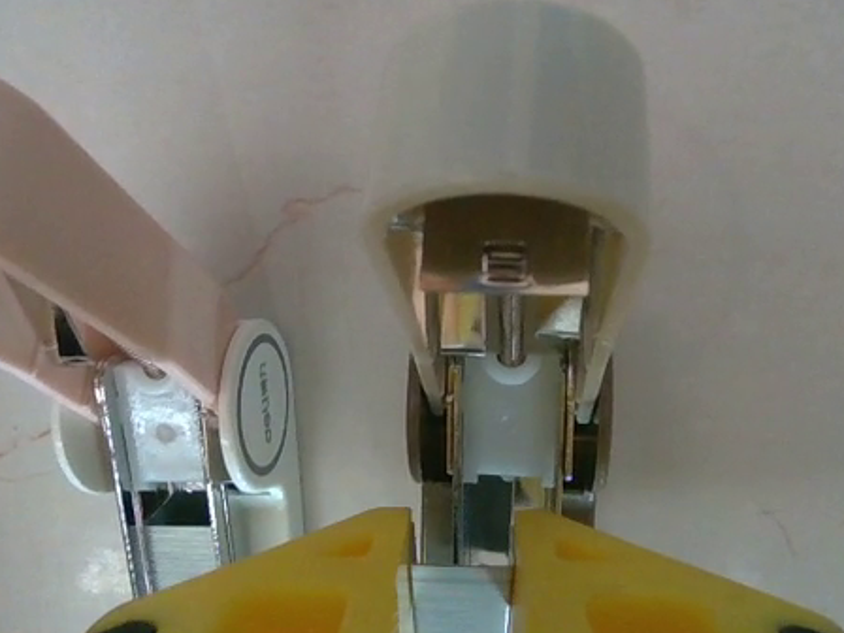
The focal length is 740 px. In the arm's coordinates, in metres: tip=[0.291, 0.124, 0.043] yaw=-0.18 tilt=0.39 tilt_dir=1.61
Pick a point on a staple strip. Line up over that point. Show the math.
Staple strip: pixel (454, 616)
Going straight down, the gripper lands at: (464, 545)
Error right in the picture ≈ -0.002 m
Error up in the picture ≈ -0.008 m
Picture right, in the arm's axes = (cos(yaw), sin(yaw)) = (cos(-0.18), sin(-0.18)) = (0.984, -0.179)
Picture up, in the arm's axes = (-sin(yaw), cos(yaw)) = (0.179, 0.984)
Move = error right * picture right + error up * picture up = -0.002 * (0.984, -0.179) + (-0.008) * (0.179, 0.984) = (-0.003, -0.008) m
New position = tip + move = (0.291, 0.124) + (-0.003, -0.008) = (0.288, 0.116) m
Distance to move = sqrt((-0.003)^2 + (-0.008)^2) = 0.009 m
Lined up before moving (within 0.02 m)? 0.009 < 0.02, so yes
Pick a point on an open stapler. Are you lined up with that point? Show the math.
Open stapler: pixel (507, 151)
Going straight down, the gripper lands at: (464, 545)
Error right in the picture ≈ 0.005 m
Error up in the picture ≈ 0.046 m
Picture right, in the arm's axes = (cos(yaw), sin(yaw)) = (cos(-0.18), sin(-0.18)) = (0.984, -0.179)
Picture up, in the arm's axes = (-sin(yaw), cos(yaw)) = (0.179, 0.984)
Move = error right * picture right + error up * picture up = 0.005 * (0.984, -0.179) + 0.046 * (0.179, 0.984) = (0.013, 0.044) m
New position = tip + move = (0.291, 0.124) + (0.013, 0.044) = (0.304, 0.168) m
Distance to move = sqrt(0.013^2 + 0.044^2) = 0.046 m
Lined up (within 0.02 m)? 0.046 >= 0.02, so no
